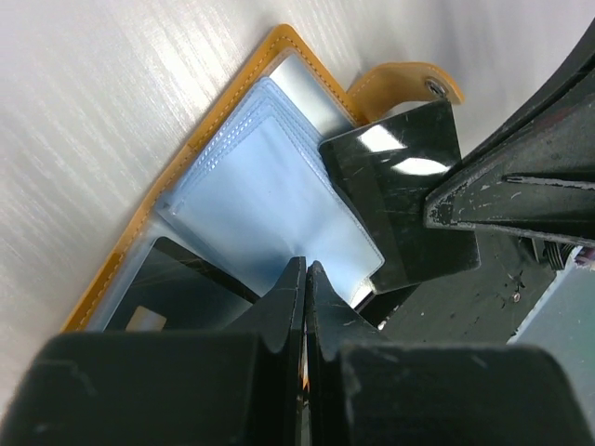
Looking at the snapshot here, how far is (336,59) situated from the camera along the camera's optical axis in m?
0.151

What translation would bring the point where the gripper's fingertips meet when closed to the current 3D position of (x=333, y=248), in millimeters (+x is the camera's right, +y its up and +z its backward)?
(12, 9, -5)

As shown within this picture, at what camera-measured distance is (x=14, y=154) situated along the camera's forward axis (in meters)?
0.103

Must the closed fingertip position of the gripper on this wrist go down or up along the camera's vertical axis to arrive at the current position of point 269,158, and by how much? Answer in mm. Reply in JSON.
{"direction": "up", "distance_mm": 43}

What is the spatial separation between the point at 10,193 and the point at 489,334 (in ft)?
0.927

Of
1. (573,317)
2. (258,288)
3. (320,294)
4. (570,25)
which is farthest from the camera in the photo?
(573,317)

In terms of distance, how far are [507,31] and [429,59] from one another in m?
0.068

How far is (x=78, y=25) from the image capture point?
10.5 cm

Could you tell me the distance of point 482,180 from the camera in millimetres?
145

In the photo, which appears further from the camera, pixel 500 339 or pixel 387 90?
pixel 500 339

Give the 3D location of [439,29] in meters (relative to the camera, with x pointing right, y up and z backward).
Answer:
(0.068, 0.096, -0.178)

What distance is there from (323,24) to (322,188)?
66mm

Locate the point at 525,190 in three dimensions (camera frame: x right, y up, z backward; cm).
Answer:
(8.9, 1.3, -14.3)

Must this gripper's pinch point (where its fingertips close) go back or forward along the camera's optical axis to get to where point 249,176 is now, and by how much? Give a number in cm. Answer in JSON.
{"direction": "back", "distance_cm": 1.9}

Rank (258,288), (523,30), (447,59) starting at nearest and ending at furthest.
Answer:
(258,288) < (447,59) < (523,30)

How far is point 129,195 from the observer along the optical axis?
122mm

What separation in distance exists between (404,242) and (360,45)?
89mm

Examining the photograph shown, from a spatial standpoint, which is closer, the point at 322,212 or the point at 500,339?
the point at 322,212

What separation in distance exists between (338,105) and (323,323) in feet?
0.330

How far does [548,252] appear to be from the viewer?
264 mm

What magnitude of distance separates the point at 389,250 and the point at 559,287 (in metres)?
0.236

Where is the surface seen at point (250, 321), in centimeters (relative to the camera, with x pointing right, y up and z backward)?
(-1.2, -2.3, -8.5)

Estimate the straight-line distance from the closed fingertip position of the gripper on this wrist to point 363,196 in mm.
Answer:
40

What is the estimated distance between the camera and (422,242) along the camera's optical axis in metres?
0.165

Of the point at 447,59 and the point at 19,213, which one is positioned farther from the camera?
the point at 447,59

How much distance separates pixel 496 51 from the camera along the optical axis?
0.205m

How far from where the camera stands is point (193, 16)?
0.393 feet
